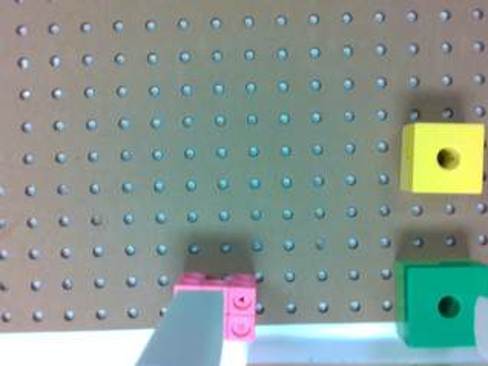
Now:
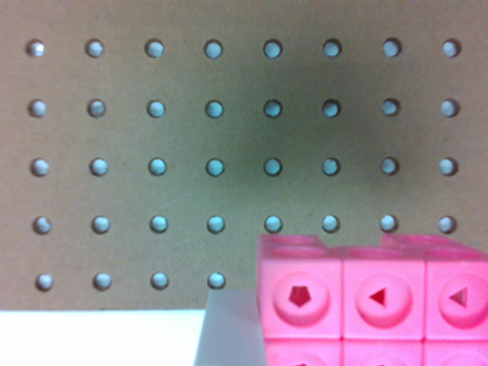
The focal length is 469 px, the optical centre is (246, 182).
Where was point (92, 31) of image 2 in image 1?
[92, 179]
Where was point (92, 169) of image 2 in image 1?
[94, 253]
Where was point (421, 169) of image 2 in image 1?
[274, 247]
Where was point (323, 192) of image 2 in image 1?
[221, 261]
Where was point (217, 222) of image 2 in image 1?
[164, 280]
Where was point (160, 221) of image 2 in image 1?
[132, 280]
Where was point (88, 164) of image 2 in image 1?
[92, 251]
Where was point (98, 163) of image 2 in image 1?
[97, 249]
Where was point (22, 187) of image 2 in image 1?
[56, 264]
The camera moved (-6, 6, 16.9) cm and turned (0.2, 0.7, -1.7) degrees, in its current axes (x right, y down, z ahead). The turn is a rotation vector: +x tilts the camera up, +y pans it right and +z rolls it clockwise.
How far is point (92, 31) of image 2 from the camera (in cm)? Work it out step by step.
In image 1: (92, 179)
Lens distortion: small
With the camera's turn undone = (92, 179) rotated by (-0.2, -0.7, 1.7) degrees = (86, 176)
Parallax in y = 176 - 31 = 145 px
Pixels from centre = 176 - 182 = -6 px
Depth = (focal length · move down - pixels from centre · move ahead) / parallax = (469 · 6 - (-6) · 16.9) / 145 = (2814 - (-101.4)) / 145 = 2915.4 / 145 = 20.1 cm
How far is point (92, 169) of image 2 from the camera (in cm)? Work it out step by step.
In image 1: (94, 253)
Lens distortion: small
With the camera's turn undone = (94, 253) rotated by (-0.2, -0.7, 1.7) degrees = (85, 250)
Parallax in y = 250 - 169 = 81 px
Pixels from centre = 250 - 182 = 68 px
Depth = (focal length · move down - pixels from centre · move ahead) / parallax = (469 · 6 - 68 · 16.9) / 81 = (2814 - 1149.2) / 81 = 1664.8 / 81 = 20.6 cm
